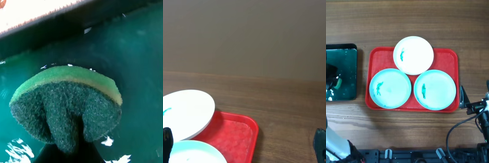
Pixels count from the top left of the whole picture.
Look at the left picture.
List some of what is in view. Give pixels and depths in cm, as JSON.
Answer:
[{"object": "sponge", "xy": [66, 106], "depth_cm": 6.9}]

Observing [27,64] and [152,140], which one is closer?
[27,64]

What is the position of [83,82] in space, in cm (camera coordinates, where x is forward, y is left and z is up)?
(6.7, -0.1, -0.1)

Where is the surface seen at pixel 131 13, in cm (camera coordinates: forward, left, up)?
(8.4, -2.8, 3.8)

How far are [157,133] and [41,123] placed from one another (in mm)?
84

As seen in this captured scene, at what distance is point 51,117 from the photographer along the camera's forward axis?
6.9 centimetres

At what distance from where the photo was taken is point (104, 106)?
2.73 inches

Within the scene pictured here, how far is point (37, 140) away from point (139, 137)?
73 mm

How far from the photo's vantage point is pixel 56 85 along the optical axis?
6.5cm

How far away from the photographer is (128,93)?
9.7 centimetres

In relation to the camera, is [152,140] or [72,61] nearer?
[72,61]

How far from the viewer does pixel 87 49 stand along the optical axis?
87 mm

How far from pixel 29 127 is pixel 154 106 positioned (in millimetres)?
81

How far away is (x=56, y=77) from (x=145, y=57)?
5.7 cm

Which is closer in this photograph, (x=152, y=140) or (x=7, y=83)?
(x=7, y=83)

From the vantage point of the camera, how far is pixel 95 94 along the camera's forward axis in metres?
0.07

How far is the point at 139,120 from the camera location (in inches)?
4.09

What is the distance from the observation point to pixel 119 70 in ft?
0.30
